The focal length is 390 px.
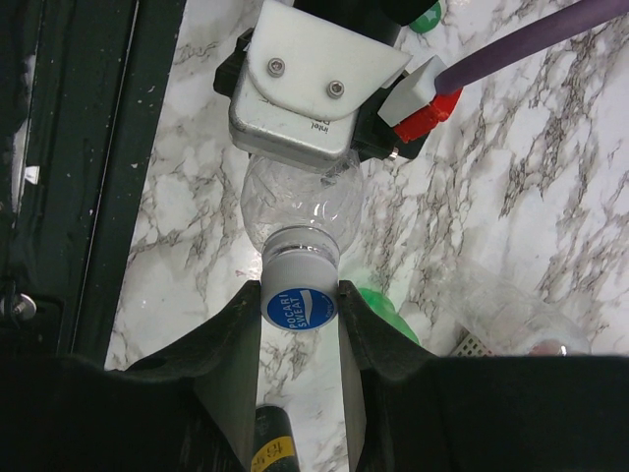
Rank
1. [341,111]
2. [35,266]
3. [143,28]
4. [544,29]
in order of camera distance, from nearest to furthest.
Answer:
1. [544,29]
2. [341,111]
3. [143,28]
4. [35,266]

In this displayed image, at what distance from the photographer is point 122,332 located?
1.312ft

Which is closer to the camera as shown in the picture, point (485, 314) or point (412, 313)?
point (485, 314)

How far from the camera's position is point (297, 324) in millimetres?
146

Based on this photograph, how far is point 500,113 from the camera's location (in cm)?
40.3

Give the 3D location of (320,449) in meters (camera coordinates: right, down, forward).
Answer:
(0.005, 0.280, 0.507)

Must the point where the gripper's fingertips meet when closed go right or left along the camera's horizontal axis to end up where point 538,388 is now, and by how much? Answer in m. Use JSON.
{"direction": "right", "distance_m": 0.025}

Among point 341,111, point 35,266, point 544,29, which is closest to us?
point 544,29

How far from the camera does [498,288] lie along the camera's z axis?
36.2cm

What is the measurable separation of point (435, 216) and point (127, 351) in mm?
364

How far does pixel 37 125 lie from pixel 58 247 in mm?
111

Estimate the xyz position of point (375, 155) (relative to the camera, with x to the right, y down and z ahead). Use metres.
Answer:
(0.021, -0.030, 0.140)

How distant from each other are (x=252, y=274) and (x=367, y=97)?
1.003ft

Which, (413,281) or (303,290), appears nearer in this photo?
(303,290)

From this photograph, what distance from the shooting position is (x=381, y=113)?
0.121 meters

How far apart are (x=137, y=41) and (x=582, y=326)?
2.065ft

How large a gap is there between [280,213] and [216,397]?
97 mm

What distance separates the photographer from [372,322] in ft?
0.325

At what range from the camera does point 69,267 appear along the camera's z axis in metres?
0.370

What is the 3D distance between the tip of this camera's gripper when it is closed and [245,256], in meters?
0.259

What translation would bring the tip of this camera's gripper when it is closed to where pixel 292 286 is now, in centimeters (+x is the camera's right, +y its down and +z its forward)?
(-0.2, -0.3, -1.7)

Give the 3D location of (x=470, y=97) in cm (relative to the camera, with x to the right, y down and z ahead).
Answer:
(15.6, -14.3, 39.1)

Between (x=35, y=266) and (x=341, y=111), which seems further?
(x=35, y=266)

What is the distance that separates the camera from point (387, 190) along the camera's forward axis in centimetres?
40.6

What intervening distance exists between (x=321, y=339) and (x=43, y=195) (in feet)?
1.037

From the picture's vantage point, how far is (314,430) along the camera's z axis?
1.618ft

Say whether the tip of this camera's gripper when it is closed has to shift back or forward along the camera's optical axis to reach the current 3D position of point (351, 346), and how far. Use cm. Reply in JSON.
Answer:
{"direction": "back", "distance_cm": 6.4}
